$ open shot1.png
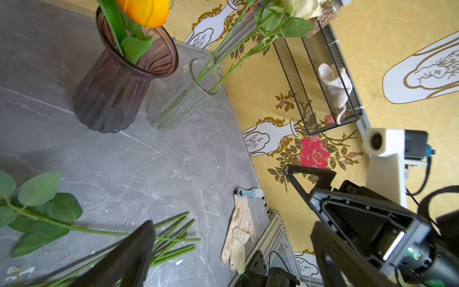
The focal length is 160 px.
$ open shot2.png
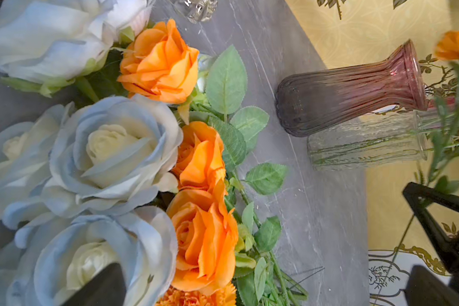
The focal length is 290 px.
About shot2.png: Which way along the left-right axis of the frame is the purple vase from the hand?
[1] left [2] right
2
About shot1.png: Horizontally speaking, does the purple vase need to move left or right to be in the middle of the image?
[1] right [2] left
1
